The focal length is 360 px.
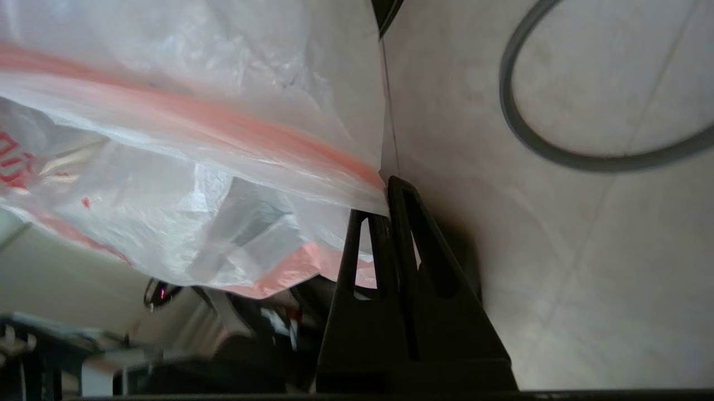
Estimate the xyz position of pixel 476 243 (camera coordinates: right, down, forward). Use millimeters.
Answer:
(218, 76, 645)

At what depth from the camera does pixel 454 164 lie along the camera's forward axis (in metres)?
0.524

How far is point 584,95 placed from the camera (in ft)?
1.322

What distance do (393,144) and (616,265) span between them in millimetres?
410

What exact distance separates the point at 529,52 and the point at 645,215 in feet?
0.956

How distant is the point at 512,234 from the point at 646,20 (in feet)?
1.150

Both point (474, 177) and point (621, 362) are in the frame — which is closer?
point (474, 177)

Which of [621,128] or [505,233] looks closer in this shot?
[621,128]

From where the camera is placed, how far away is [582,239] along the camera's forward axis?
547 millimetres

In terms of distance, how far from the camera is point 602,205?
0.494 meters

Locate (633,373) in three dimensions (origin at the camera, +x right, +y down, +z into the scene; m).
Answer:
(0.555, 0.344, 0.697)

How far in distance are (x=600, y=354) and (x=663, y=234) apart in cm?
39.4

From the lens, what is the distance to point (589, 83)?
391 mm

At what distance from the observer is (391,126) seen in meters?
0.505

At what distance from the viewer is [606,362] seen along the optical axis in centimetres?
74.4

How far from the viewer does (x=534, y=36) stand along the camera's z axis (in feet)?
1.217

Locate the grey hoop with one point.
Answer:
(585,160)

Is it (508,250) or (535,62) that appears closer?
(535,62)
